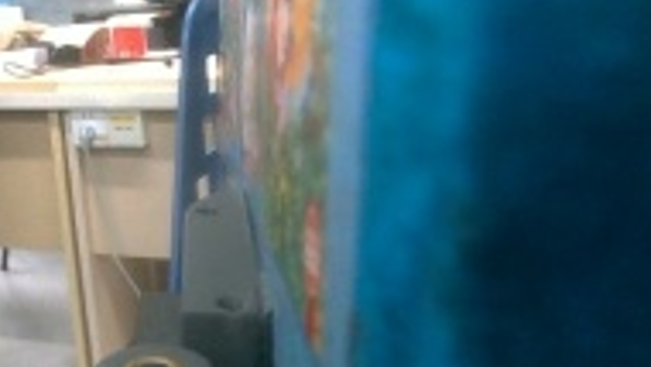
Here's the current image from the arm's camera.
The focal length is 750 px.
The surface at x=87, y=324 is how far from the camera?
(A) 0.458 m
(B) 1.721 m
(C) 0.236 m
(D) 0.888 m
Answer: (B)
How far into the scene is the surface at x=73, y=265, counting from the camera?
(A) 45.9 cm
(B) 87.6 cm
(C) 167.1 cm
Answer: (C)
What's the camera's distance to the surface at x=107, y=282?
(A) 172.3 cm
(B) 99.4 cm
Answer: (A)
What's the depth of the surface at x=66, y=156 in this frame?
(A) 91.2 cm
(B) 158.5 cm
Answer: (B)
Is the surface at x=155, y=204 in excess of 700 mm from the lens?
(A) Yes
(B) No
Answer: (A)
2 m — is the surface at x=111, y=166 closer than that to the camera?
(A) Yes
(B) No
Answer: (A)
